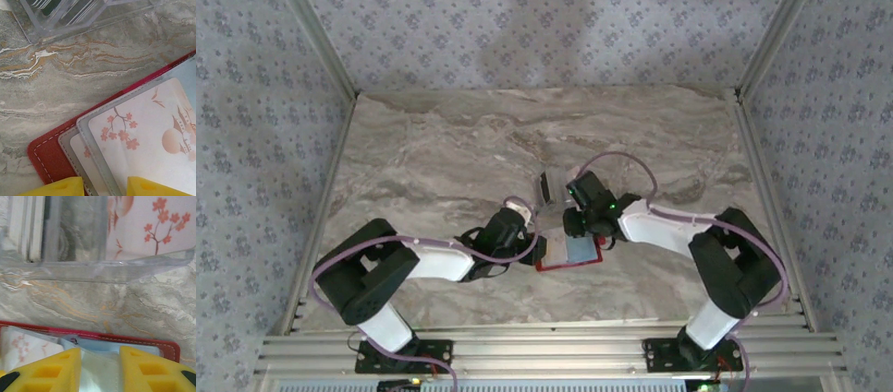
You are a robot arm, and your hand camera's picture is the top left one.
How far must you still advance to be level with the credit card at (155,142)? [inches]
0.7
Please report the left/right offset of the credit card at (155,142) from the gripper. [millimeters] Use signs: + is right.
26
